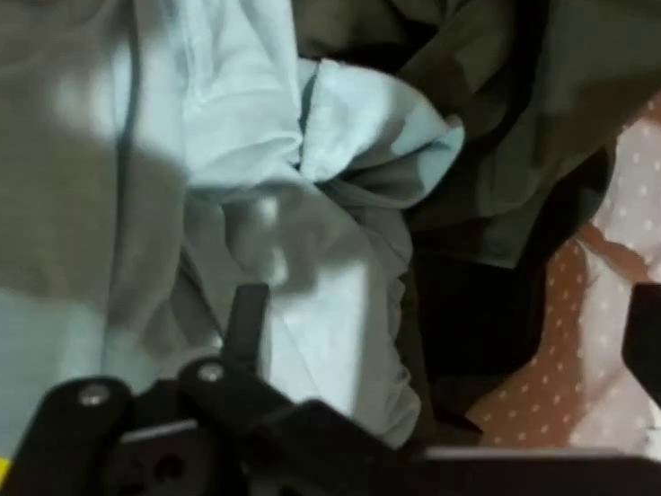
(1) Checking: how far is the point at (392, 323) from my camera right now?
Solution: 27.8 centimeters
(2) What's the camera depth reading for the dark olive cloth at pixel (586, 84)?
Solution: 24.4 centimeters
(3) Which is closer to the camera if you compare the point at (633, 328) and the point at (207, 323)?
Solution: the point at (633, 328)
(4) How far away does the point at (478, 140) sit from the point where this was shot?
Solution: 26.7 centimeters
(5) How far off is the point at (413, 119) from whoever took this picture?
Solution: 24.0 centimeters
